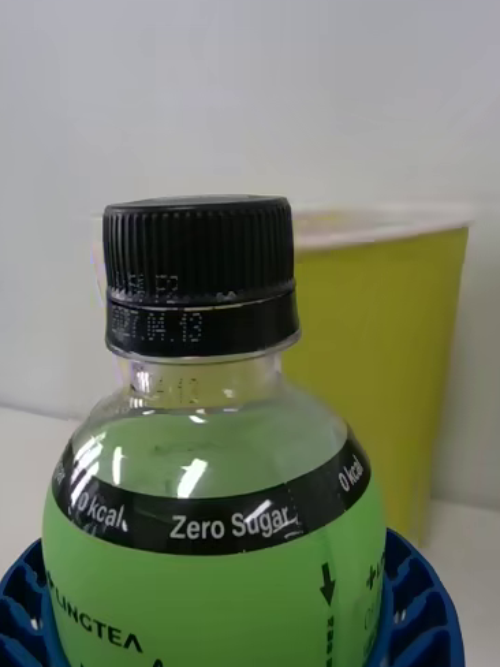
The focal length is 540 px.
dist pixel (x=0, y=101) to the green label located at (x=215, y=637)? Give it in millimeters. distance from pixel (x=0, y=101) to the green label located at (x=215, y=637) is roughly 563 mm
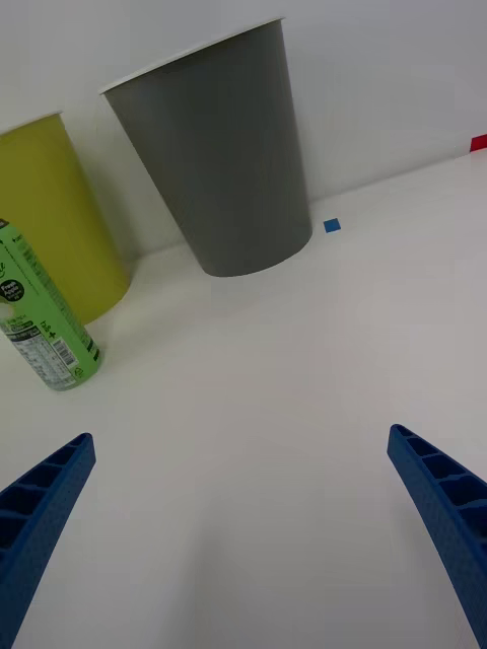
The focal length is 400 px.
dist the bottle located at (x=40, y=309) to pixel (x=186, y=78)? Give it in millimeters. distance from the bottle located at (x=40, y=309) to pixel (x=186, y=78) is roughly 245 mm
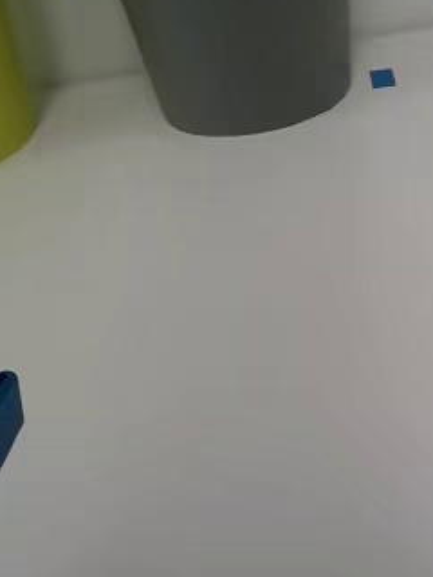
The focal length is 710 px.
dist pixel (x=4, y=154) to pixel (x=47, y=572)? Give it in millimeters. distance from pixel (x=4, y=154) to pixel (x=47, y=572) is roughly 373 mm
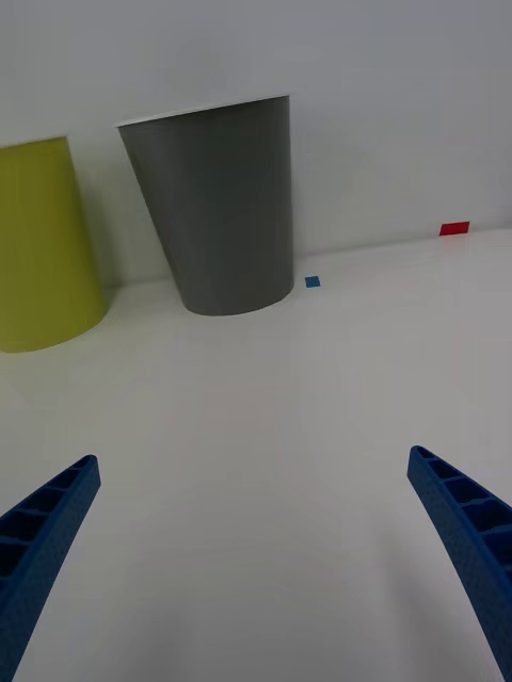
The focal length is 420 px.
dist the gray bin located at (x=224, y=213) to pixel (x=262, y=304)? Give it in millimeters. distance from the gray bin located at (x=224, y=213) to pixel (x=262, y=304) is roughly 126 mm
